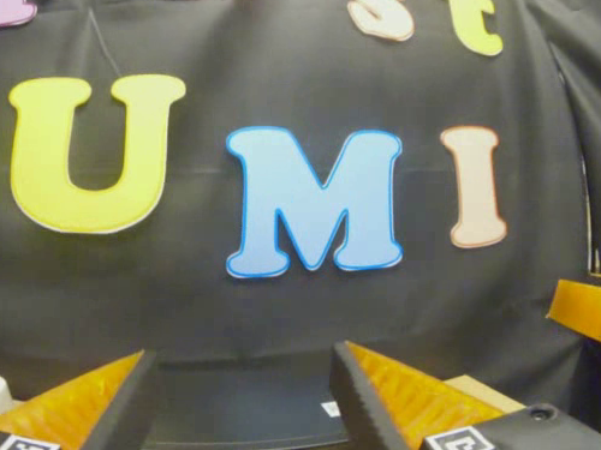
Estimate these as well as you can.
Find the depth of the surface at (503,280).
roughly 901 millimeters
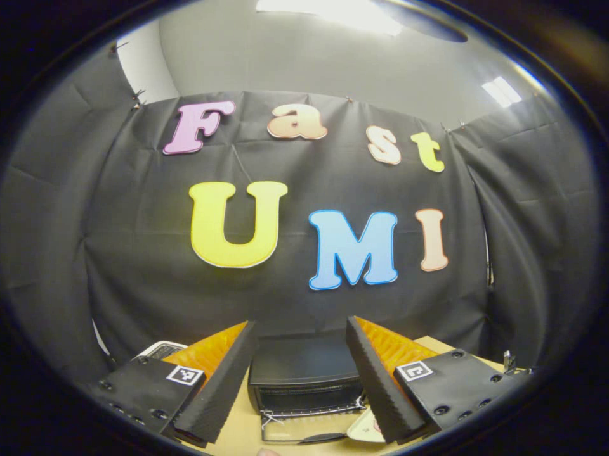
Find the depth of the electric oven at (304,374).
roughly 343 millimeters
